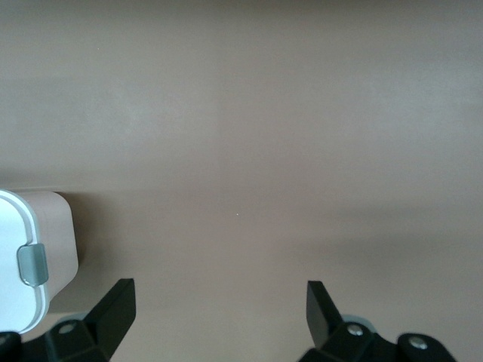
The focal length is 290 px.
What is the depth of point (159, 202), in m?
0.587
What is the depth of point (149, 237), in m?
0.596
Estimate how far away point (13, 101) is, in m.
0.569
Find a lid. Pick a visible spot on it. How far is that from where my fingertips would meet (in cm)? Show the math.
Where the fingertips would meet: pixel (224, 288), depth ~ 16.4 cm
Lid: pixel (24, 274), depth ~ 43.9 cm
Forward = object depth - fingertip depth = 43.9 - 16.4 = 27.5 cm
Right of the fingertips ~ -32.1 cm
Down from the fingertips ~ 8.1 cm
Total distance = sqrt(forward**2 + right**2 + down**2) = sqrt(27.5**2 + (-32.1)**2 + 8.1**2) = 43.0 cm
